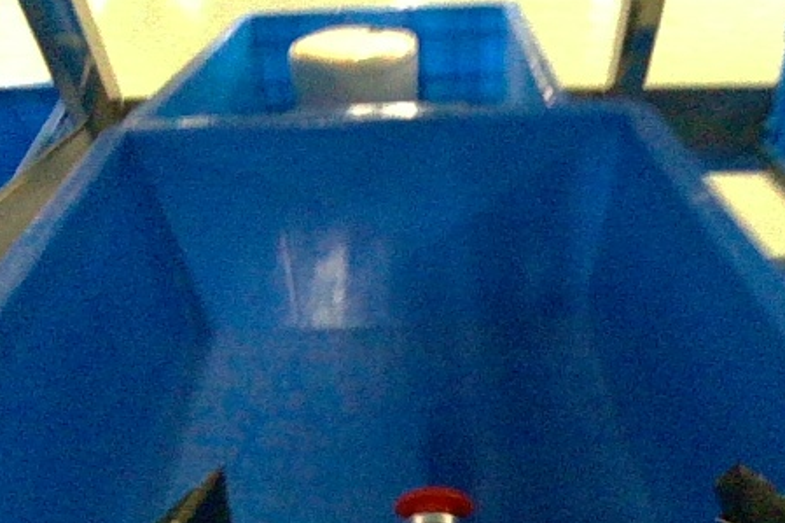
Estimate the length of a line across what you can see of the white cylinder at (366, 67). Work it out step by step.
Physical size ≈ 13.9 cm
Edge pixels: (291, 67), (416, 67)
Size in pixels = 416 - 291 = 125 px
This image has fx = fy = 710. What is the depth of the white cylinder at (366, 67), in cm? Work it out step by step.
Depth = focal length × physical size / size in pixels = 710 × 13.9 / 125 = 79.0 cm
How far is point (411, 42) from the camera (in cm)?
78.3
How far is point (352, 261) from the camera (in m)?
0.527
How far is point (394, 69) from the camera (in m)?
0.756
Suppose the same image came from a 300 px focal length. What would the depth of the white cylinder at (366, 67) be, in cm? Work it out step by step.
Depth = focal length × physical size / size in pixels = 300 × 13.9 / 125 = 33.4 cm
